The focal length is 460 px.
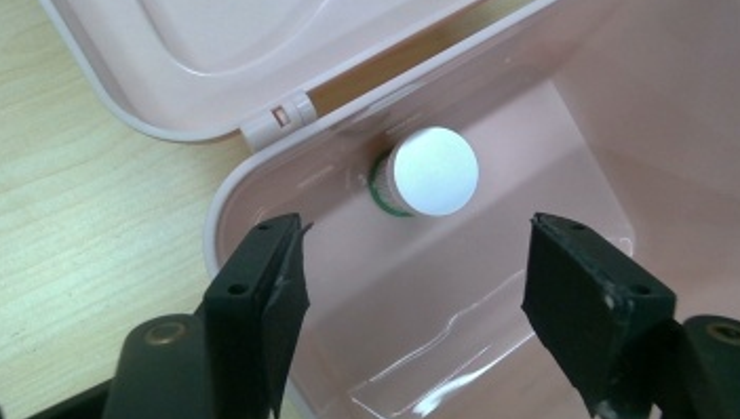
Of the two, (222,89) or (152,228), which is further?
(152,228)

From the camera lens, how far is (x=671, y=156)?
0.781 feet

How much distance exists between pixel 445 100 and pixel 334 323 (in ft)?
0.461

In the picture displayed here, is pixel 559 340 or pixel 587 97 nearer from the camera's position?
pixel 559 340

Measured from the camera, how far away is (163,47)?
13.9 cm

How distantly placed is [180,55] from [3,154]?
0.141 meters

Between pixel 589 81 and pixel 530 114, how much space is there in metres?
0.036

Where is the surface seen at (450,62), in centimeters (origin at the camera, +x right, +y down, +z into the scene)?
(2.4, -4.3, 13.5)

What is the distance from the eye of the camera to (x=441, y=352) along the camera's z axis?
257 millimetres

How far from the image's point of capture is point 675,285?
0.801 ft

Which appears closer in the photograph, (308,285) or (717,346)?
(717,346)

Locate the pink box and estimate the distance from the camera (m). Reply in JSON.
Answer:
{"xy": [578, 62], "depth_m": 0.259}

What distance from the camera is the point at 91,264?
224 millimetres

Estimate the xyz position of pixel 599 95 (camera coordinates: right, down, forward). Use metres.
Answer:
(0.130, -0.064, 0.258)

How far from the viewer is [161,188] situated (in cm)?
23.3

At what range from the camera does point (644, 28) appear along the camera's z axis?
0.701ft

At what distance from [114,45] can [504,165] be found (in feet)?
0.683

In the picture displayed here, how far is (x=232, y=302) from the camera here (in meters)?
0.071
